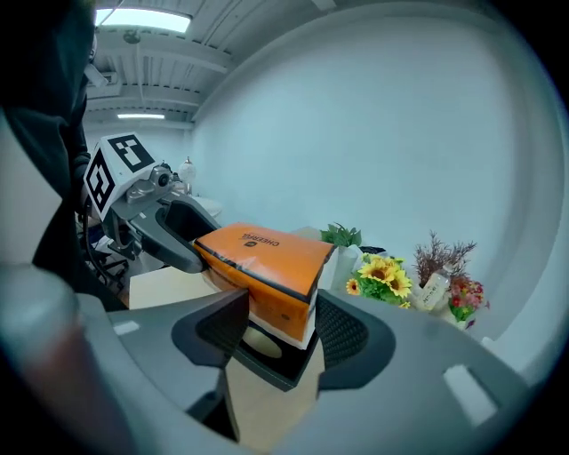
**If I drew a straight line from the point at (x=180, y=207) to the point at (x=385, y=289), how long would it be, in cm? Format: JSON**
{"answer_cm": 44.6}

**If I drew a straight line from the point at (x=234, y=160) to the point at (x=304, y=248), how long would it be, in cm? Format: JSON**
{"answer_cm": 187.6}

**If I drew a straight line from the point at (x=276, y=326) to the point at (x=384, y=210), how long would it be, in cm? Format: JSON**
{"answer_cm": 82.0}

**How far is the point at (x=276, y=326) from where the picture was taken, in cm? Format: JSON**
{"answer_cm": 9.5}

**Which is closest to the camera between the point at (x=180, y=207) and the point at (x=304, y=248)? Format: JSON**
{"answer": "point at (x=304, y=248)"}

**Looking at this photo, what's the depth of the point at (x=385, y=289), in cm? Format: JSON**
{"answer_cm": 26.4}

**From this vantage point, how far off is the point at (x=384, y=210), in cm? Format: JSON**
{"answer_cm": 65.9}

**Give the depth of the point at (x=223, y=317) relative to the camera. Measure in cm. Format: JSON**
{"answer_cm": 6.2}

